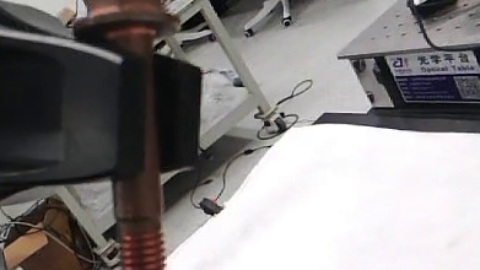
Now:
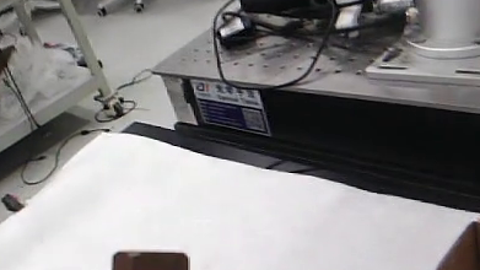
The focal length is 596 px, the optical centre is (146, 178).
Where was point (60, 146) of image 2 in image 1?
[225, 168]
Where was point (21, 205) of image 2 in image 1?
[220, 207]
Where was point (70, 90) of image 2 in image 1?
[230, 111]
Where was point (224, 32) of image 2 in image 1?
[417, 0]
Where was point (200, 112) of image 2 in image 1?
[400, 91]
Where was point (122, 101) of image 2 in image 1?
[283, 115]
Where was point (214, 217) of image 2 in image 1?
[446, 190]
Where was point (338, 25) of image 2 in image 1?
out of view
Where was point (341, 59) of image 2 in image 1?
out of view
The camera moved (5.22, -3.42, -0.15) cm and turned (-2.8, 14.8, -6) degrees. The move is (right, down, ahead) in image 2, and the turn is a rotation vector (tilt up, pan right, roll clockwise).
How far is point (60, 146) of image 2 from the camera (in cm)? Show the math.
Same point in image 1: (225, 168)
Lens distortion: small
With the camera's turn undone = (225, 168) rotated by (2.8, -14.8, 6) degrees = (73, 139)
Disparity in x = 73 - 60 = 13 px
Pixels from centre = 73 - 146 = -73 px
Depth = (focal length * move right - pixels from centre * move ahead) / disparity = (596 * 5.22 - (-73) * (-0.15)) / 13 = (3111.12 - 10.95) / 13 = 3100.17 / 13 = 238.5 cm
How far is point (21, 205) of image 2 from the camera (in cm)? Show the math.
Same point in image 1: (220, 207)
Lens distortion: small
With the camera's turn undone = (220, 207) rotated by (2.8, -14.8, 6) degrees = (64, 177)
Disparity in x = 64 - 21 = 43 px
Pixels from centre = 64 - 146 = -82 px
Depth = (focal length * move right - pixels from centre * move ahead) / disparity = (596 * 5.22 - (-82) * (-0.15)) / 43 = (3111.12 - 12.3) / 43 = 3098.82 / 43 = 72.1 cm
